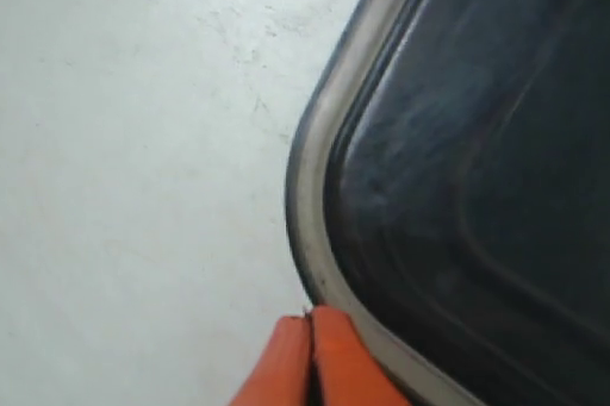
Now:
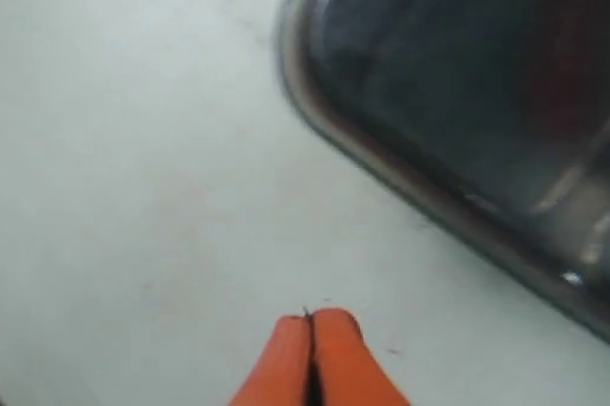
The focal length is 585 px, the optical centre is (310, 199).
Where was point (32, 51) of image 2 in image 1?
[60, 176]
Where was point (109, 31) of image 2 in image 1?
[137, 147]
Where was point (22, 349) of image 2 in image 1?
out of view
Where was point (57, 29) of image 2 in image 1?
[84, 148]
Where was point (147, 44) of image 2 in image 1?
[180, 161]
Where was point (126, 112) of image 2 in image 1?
[161, 246]
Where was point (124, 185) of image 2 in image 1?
[161, 339]
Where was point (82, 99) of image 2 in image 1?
[113, 231]
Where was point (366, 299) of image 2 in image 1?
out of view
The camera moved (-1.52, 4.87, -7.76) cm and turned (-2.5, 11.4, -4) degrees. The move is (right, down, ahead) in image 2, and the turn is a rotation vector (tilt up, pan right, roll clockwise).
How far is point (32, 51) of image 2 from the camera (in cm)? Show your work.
Match in image 1: (60, 176)
Lens distortion: small
With the camera's turn undone = (60, 176) rotated by (2.5, -11.4, 4) degrees = (-90, 122)
Parallax in x = -90 - 32 = -122 px
Pixels from centre = -90 - 310 = -400 px
Depth = (focal length * move right - pixels from centre * move ahead) / parallax = (585 * (-1.52) - (-400) * (-7.76)) / (-122) = (-889.2 - 3104) / (-122) = -3993.2 / (-122) = 32.7 cm
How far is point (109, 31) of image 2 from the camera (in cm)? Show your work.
Match in image 1: (137, 147)
Lens distortion: small
With the camera's turn undone = (137, 147) rotated by (2.5, -11.4, 4) degrees = (5, 98)
Parallax in x = 5 - 109 = -104 px
Pixels from centre = 5 - 310 = -305 px
Depth = (focal length * move right - pixels from centre * move ahead) / parallax = (585 * (-1.52) - (-305) * (-7.76)) / (-104) = (-889.2 - 2366.8) / (-104) = -3256 / (-104) = 31.3 cm
